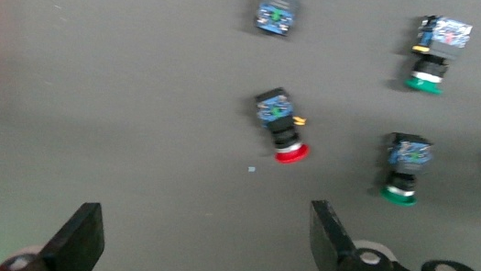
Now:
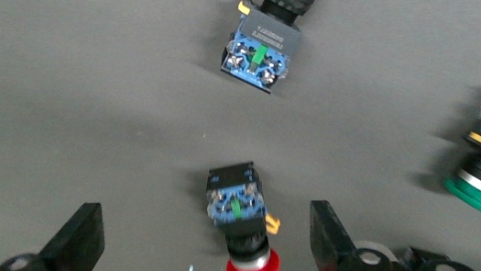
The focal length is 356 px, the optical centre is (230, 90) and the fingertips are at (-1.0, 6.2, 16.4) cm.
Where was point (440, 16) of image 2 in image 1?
out of view
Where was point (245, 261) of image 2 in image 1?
[284, 147]
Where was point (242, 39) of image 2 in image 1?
[264, 7]
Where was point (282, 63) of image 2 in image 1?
[290, 18]
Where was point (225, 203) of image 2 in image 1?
[268, 110]
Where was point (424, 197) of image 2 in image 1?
[394, 94]
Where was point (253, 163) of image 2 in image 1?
[282, 87]
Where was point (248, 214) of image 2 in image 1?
[284, 114]
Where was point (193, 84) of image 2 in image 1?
[239, 42]
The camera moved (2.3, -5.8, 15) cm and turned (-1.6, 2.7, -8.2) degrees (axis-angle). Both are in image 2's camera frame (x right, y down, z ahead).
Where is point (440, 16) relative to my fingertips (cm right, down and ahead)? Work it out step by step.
In image 1: out of view, so can't triangulate
Estimated depth: about 21.8 cm
Right of the camera: about 13.0 cm
Down from the camera: about -4.6 cm
From the fingertips = (right, down, depth) - fingertips = (13.0, -4.6, 21.8) - (-1.0, 6.2, 16.4) = (14.0, -10.8, 5.4) cm
Between the fingers? no
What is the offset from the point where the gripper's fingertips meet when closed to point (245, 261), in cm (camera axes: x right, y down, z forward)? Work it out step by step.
In image 1: (284, 147)
Lens distortion: small
With the camera's turn undone = (284, 147) rotated by (1.6, -2.7, 8.2) degrees = (259, 142)
Shift in y = 142 - 261 = -119 px
Pixels from centre = 142 - 90 = 52 px
Depth = (focal length * move down - pixels from centre * move ahead) / shift = (356 * (-5.8) - 52 * 15) / (-119) = (-2064.8 - 780) / (-119) = -2844.8 / (-119) = 23.9 cm
Right of the camera = (x - centre x) * depth / focal length = (245 - 230) * 23.9 / 356 = 1.0 cm
Down from the camera = (y - centre y) * depth / focal length = (261 - 90) * 23.9 / 356 = 11.5 cm
From the fingertips = (right, down, depth) - fingertips = (1.0, 11.5, 23.9) - (-1.0, 6.2, 16.4) = (2.0, 5.3, 7.5) cm
Between the fingers? no
